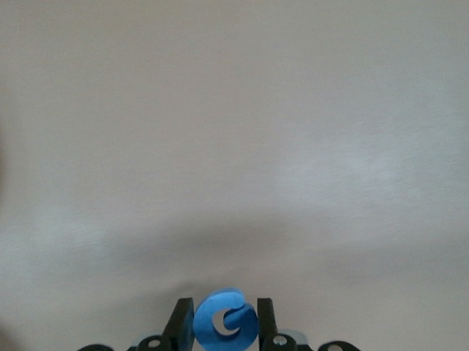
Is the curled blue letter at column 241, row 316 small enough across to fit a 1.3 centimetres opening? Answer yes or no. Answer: No
